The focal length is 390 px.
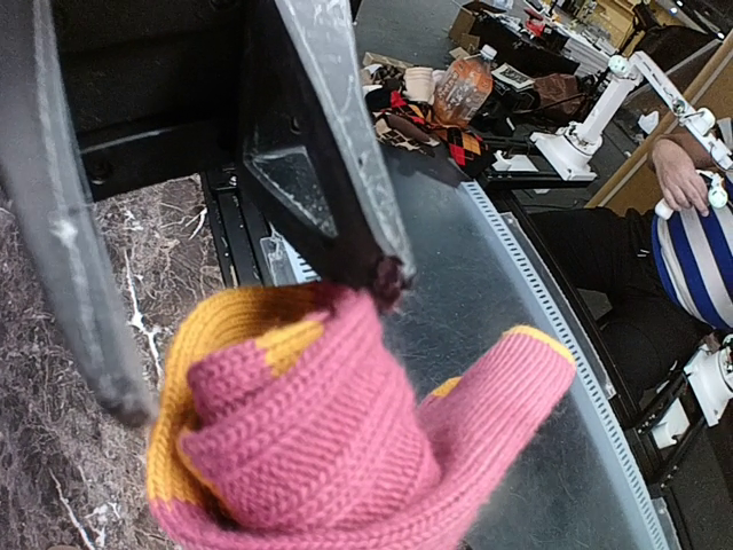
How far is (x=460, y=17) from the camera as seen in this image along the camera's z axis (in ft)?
10.028

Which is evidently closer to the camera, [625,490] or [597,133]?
[625,490]

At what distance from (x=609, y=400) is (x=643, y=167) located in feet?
6.162

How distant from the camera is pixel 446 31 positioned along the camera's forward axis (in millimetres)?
3254

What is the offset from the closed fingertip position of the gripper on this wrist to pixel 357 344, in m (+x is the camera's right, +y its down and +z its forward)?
(-0.002, -0.044, -0.035)

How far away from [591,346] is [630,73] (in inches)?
23.09

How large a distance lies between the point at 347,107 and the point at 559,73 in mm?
3797

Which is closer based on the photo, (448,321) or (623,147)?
(448,321)

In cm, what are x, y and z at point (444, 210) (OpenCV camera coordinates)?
(14.9, -11.2, 64.9)

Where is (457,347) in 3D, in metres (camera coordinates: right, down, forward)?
(0.133, 0.094, 0.504)

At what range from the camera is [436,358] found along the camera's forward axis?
19.10 inches

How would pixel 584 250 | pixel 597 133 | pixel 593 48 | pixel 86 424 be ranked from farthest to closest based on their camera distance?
pixel 593 48 > pixel 584 250 > pixel 597 133 > pixel 86 424

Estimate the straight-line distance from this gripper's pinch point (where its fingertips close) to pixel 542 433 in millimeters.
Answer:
479

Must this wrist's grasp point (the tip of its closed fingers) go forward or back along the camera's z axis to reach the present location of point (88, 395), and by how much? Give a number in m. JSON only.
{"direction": "forward", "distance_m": 0.242}

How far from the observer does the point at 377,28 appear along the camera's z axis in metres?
2.766

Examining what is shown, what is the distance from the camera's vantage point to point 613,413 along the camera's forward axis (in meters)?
0.522

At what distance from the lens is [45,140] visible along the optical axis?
37mm

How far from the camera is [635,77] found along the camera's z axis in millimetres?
626

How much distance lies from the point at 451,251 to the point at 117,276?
476 mm

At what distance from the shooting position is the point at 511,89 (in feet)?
8.421

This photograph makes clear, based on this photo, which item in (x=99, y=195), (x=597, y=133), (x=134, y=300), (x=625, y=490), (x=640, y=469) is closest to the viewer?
(x=99, y=195)

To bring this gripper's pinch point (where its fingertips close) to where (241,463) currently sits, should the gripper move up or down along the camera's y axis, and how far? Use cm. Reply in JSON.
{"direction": "up", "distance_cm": 3.0}

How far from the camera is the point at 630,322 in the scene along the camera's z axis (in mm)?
739

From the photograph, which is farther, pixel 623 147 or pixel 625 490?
pixel 623 147

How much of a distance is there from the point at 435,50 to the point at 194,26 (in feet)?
10.975

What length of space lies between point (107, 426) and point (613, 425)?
69.7 cm

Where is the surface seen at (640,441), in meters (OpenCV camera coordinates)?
(0.476, 0.277, 0.500)
